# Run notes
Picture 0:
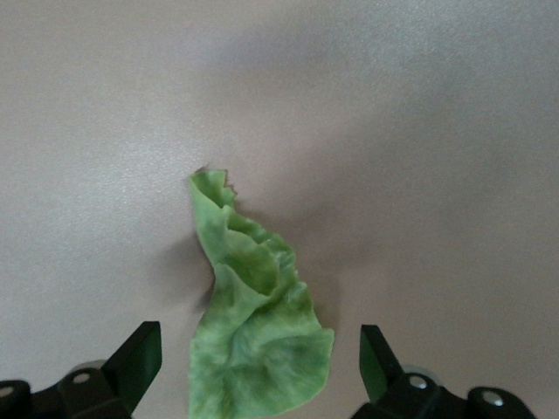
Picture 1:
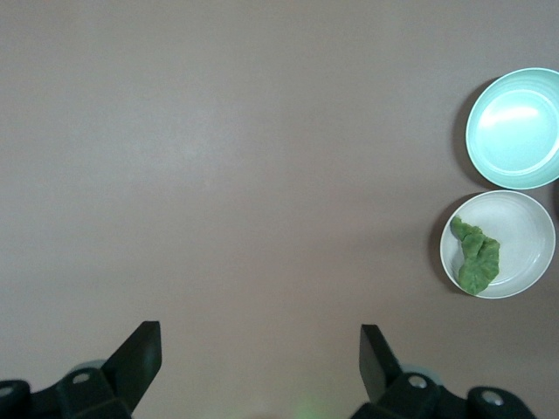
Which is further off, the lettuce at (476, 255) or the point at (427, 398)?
The lettuce at (476, 255).
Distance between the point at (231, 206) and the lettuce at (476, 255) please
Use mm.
445 millimetres.
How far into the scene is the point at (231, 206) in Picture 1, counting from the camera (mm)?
628 millimetres.
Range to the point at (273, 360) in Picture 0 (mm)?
190 millimetres.
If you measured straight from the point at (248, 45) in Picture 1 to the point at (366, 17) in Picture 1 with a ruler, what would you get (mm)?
205 millimetres.
